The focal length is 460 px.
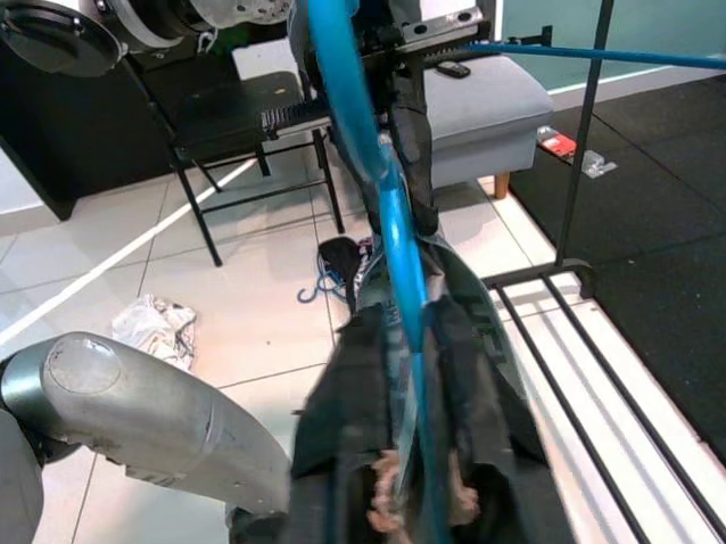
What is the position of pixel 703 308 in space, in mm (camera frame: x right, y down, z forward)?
(730, 79, 971)

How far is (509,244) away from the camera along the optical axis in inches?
48.11

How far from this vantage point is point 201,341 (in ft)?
3.874

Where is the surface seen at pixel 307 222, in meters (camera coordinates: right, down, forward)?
(-0.175, -0.157, 1.453)

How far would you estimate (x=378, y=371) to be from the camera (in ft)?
0.254

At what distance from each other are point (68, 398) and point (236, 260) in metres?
1.082

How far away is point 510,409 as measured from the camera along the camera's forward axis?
0.070 m

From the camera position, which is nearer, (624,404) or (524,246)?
(624,404)

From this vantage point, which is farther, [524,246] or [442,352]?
[524,246]

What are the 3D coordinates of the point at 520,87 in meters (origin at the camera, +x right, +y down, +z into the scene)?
(0.393, -0.460, 1.125)

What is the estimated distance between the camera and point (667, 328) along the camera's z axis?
3.132ft

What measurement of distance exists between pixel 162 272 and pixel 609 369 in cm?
122.8

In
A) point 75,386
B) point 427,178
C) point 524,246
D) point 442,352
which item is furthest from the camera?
point 524,246

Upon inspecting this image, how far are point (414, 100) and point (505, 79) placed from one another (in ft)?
3.699

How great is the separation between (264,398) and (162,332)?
0.341m

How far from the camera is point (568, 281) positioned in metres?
1.076

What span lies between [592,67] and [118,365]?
0.776 metres

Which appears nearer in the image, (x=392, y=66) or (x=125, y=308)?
(x=392, y=66)

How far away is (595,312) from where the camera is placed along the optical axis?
101.9 centimetres

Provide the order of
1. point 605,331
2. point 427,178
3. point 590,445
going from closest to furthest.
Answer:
point 427,178, point 590,445, point 605,331

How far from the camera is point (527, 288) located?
109.6cm

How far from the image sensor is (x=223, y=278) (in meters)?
1.336

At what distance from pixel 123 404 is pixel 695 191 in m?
1.419
